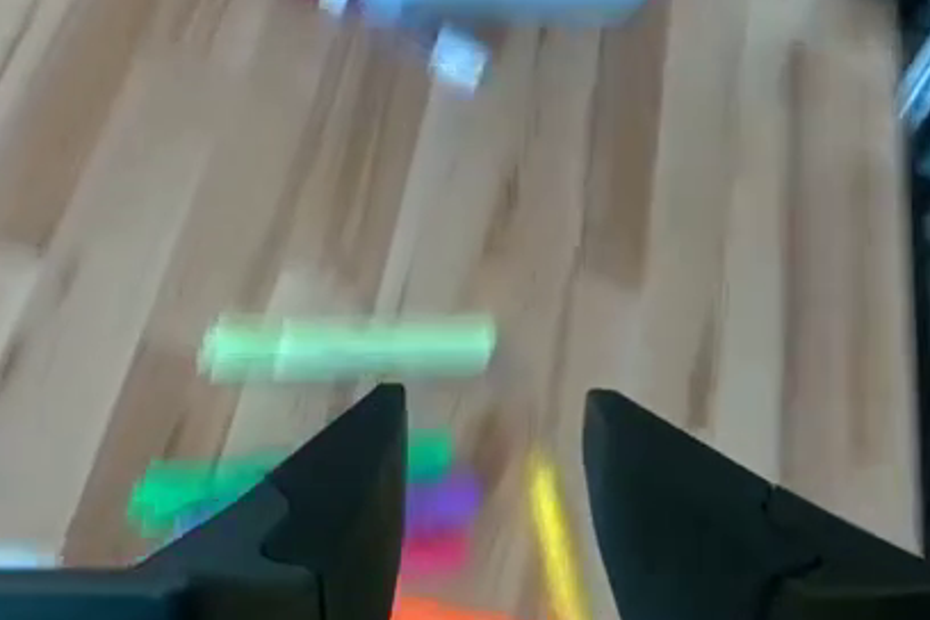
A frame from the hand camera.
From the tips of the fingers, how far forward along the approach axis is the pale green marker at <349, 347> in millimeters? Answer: Roughly 187 mm.
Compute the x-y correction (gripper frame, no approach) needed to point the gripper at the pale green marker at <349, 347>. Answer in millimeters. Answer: 50 mm to the left and 69 mm down.
